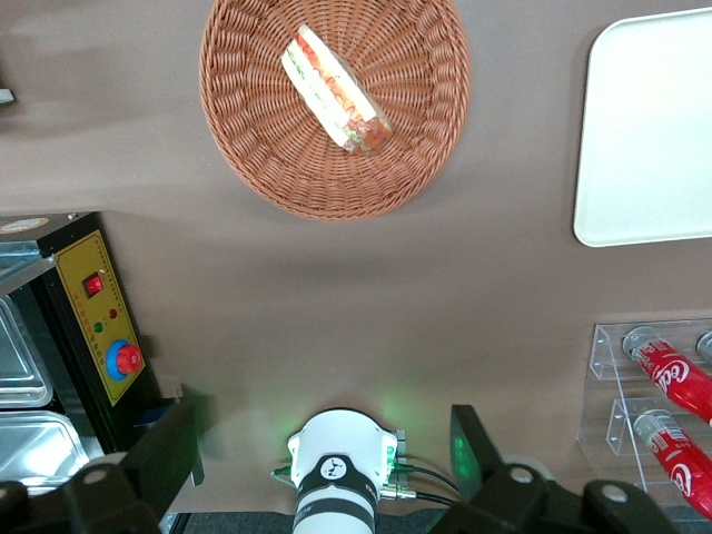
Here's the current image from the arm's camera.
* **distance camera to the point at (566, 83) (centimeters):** 50.0
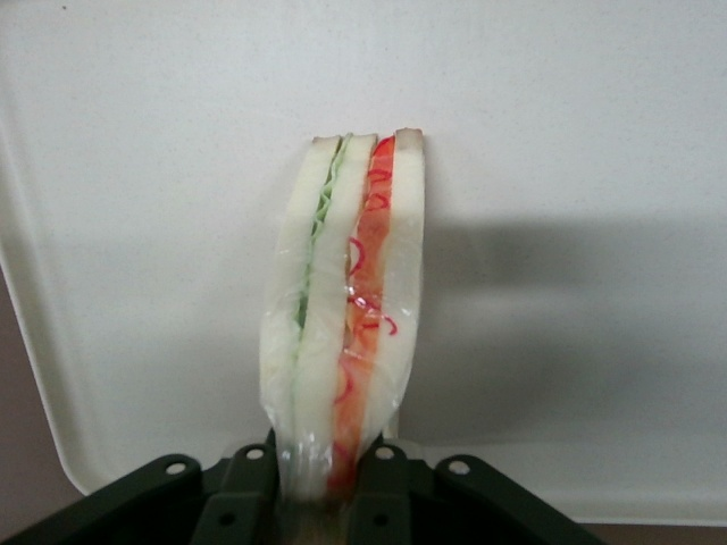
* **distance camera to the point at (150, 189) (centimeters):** 20.4
